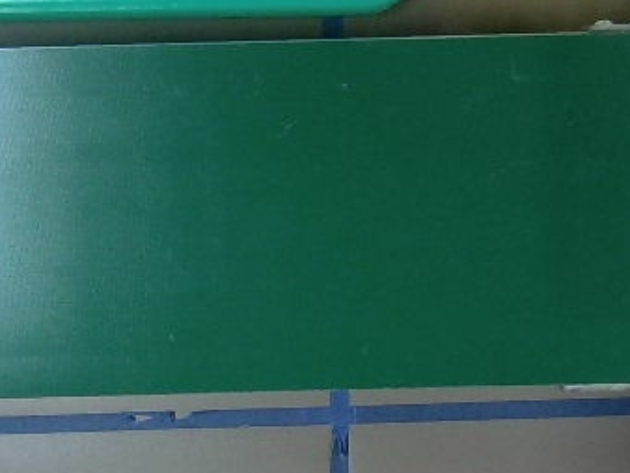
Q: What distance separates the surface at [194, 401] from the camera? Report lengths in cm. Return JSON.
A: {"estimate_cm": 44.7}
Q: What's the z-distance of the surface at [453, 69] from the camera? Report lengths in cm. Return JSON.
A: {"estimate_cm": 36.9}
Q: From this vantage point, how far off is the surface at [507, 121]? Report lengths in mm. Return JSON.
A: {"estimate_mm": 372}
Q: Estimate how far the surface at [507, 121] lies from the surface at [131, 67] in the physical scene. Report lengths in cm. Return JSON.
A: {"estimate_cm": 15.9}
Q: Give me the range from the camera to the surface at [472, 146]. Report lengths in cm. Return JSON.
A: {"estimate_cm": 37.3}
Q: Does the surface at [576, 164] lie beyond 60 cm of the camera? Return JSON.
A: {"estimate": false}
